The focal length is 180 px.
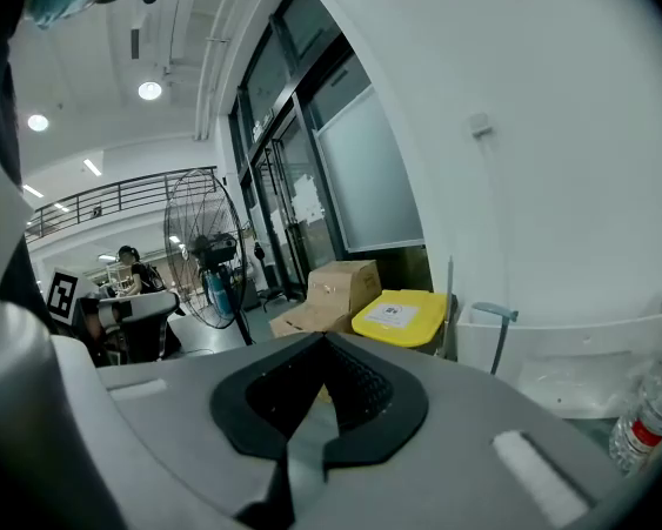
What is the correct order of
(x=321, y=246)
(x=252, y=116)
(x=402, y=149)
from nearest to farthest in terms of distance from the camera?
(x=402, y=149) < (x=321, y=246) < (x=252, y=116)

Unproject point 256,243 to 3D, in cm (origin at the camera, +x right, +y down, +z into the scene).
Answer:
(-127.1, -35.0, 289.1)

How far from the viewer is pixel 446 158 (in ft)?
1.928

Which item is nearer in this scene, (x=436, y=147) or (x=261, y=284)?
(x=436, y=147)

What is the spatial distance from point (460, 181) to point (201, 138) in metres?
5.757

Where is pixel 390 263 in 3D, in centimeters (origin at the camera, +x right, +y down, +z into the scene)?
(56.7, -0.6, 163.4)

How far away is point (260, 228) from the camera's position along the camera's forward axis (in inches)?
125.23

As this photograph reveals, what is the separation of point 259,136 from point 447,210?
8.678ft

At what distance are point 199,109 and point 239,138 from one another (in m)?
1.328

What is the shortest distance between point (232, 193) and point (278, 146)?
6.327 ft

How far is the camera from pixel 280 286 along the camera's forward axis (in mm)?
3274

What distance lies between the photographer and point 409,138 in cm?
65.6

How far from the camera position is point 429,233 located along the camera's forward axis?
0.762m

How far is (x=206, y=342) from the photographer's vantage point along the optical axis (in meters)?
2.172

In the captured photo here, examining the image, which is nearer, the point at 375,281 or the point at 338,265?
the point at 375,281

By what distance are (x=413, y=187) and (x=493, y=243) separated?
1.405ft

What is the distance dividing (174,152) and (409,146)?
5.385 m

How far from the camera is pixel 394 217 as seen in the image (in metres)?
1.240

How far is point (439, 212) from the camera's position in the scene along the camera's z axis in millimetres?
696

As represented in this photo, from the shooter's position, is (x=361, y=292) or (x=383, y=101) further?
(x=361, y=292)

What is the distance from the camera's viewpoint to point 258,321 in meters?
2.518

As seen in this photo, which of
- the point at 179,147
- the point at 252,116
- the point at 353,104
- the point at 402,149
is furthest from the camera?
the point at 179,147

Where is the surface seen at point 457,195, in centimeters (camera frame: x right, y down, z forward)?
(53.2, -27.8, 61.4)
